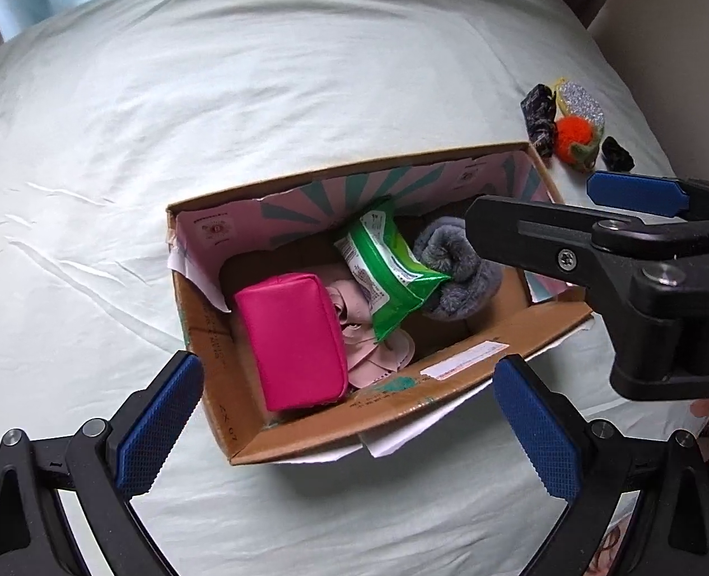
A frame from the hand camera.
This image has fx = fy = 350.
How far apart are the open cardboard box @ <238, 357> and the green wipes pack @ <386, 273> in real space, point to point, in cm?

~13.5 cm.

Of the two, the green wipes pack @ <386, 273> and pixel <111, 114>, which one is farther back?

Pixel <111, 114>.

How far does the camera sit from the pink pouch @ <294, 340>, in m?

~0.240 m.

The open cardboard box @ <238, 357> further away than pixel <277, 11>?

No.

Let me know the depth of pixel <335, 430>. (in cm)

~19.4 cm.

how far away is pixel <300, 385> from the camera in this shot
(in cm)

~23.8 cm.

